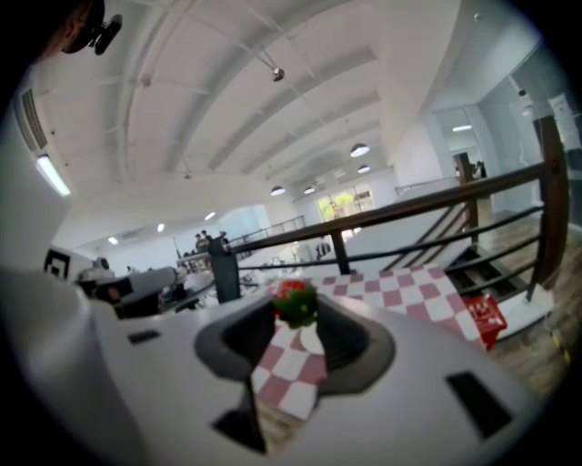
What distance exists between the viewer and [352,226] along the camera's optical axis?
0.646 m

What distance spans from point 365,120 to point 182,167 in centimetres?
621.8

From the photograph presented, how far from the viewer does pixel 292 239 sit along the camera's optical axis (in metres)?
0.846

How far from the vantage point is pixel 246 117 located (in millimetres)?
2887

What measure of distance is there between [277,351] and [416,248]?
73.5 cm

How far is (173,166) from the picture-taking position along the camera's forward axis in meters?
3.196

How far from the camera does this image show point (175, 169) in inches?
129.06

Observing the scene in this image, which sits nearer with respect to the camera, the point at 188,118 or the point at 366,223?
the point at 366,223

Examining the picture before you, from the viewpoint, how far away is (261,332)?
0.080m

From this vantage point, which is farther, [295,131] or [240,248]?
[295,131]

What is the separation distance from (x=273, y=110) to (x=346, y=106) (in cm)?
216.3

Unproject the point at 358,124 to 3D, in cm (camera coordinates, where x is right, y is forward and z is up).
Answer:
(231.2, 383.8, 371.8)

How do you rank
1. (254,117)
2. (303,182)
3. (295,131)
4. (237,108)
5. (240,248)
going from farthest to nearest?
(303,182) → (295,131) → (254,117) → (237,108) → (240,248)

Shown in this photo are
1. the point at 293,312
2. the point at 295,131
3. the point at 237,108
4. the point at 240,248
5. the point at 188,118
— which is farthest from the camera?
the point at 295,131

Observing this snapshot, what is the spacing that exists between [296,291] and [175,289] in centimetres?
144.6

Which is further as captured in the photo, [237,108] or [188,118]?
[237,108]

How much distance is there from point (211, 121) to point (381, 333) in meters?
4.117

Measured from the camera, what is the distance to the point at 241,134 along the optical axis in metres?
3.384

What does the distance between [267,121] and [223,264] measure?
3942mm

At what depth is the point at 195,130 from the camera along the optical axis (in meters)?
2.232

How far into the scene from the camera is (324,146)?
16.178ft

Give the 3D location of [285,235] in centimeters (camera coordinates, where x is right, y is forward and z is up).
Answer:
(-4.4, 86.3, -3.4)

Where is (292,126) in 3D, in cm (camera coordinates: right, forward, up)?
(-1.9, 375.2, 326.9)
